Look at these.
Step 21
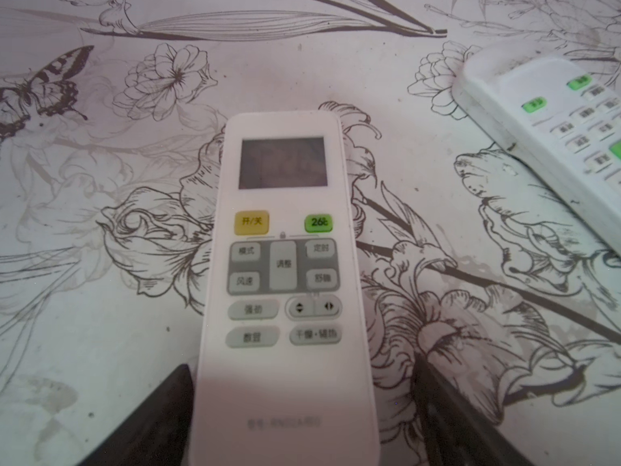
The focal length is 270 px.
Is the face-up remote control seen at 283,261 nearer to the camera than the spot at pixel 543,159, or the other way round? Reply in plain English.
Closer: the face-up remote control seen at 283,261
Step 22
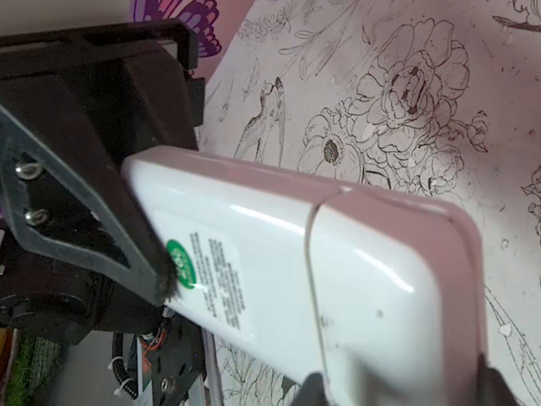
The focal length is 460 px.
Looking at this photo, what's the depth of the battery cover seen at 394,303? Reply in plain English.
Looks like 87 millimeters.
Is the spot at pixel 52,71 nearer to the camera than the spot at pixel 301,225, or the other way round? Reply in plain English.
Should be the spot at pixel 301,225.
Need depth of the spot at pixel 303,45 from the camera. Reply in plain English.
Roughly 449 millimeters from the viewpoint.
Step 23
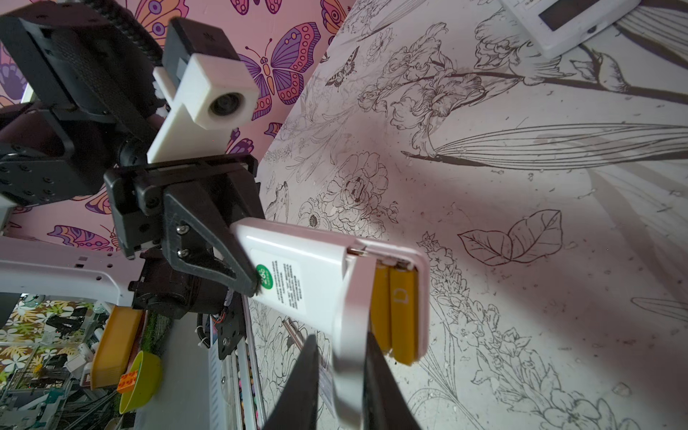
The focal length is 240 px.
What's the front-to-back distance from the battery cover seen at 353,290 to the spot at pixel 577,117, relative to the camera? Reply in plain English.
Close to 89 millimeters.
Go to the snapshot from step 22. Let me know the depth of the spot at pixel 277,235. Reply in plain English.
Estimated at 111 millimeters.
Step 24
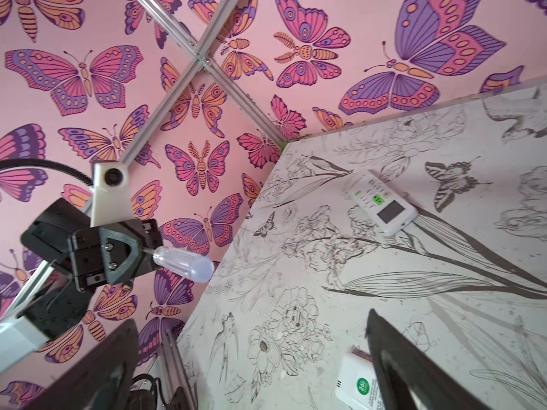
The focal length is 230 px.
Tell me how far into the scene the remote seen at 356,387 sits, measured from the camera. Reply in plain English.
It's 301 millimeters away.
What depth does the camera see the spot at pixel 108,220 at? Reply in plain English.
268 millimeters.
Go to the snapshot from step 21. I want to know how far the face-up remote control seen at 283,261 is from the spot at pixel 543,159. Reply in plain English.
approx 126 millimeters
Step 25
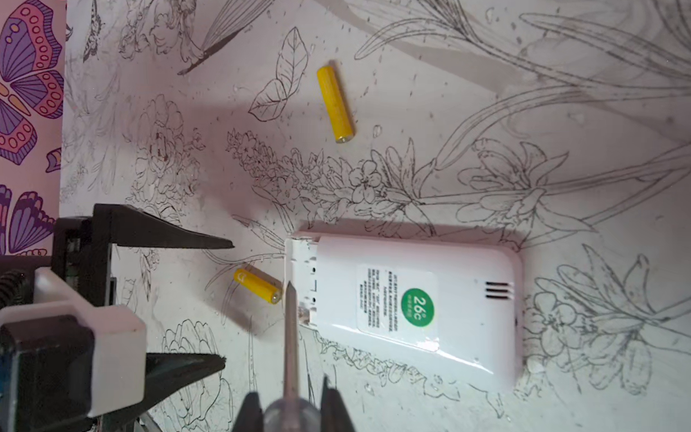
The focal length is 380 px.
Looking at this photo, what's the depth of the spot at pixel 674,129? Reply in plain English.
Its depth is about 141 millimeters.
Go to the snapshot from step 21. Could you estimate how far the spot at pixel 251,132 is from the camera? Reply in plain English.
That's 125 millimeters.
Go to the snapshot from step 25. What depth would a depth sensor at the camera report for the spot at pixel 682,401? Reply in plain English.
Looks like 144 millimeters.
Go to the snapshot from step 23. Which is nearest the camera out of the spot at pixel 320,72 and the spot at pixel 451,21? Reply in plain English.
The spot at pixel 451,21, by the look of it.
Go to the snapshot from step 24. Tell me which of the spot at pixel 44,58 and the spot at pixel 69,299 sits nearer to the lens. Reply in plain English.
I'd say the spot at pixel 69,299.
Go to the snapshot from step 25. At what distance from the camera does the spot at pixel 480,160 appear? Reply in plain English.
Estimated at 177 millimeters.
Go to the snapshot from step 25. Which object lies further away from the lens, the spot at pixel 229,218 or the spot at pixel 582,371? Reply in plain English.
The spot at pixel 229,218 is the more distant one.
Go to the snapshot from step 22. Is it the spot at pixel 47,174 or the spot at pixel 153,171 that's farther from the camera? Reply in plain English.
Looks like the spot at pixel 47,174.
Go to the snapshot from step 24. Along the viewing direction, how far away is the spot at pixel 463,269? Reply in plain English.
307 millimeters.
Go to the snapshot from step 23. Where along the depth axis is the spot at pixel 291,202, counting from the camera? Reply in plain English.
The spot at pixel 291,202 sits about 430 millimeters away.
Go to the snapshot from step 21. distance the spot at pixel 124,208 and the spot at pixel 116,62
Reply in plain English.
Around 106 millimeters, point to point.
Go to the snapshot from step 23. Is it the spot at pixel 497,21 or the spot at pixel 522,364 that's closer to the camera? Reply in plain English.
It looks like the spot at pixel 522,364 is nearer.
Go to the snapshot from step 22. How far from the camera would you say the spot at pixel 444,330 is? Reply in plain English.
Estimated at 83 millimeters.
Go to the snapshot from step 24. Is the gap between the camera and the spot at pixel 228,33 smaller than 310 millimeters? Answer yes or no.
No.
